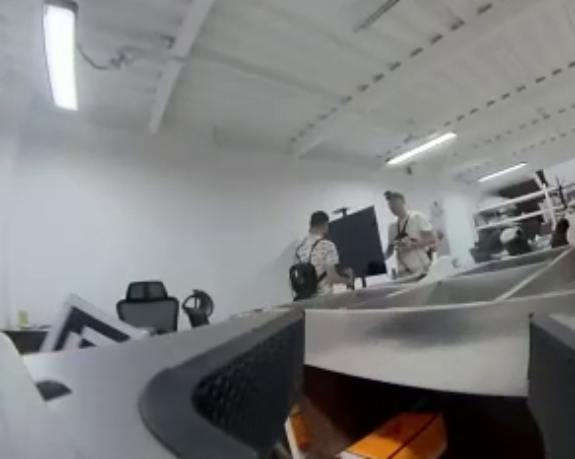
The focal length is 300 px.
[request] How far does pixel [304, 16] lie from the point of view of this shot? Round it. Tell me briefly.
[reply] Estimated at 1.9 m.
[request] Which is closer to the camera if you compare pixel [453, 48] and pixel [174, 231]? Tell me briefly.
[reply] That's pixel [453, 48].
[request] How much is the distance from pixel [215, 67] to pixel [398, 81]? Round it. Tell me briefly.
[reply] Roughly 1.7 m in a straight line.
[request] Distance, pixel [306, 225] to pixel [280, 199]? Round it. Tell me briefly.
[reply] Somewhere around 0.5 m.
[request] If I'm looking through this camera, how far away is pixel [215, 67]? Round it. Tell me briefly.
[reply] Close to 2.4 m.
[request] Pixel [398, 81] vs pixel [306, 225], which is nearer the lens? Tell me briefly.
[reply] Pixel [398, 81] is nearer the lens.
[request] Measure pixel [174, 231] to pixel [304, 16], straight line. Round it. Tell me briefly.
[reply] roughly 2.4 m
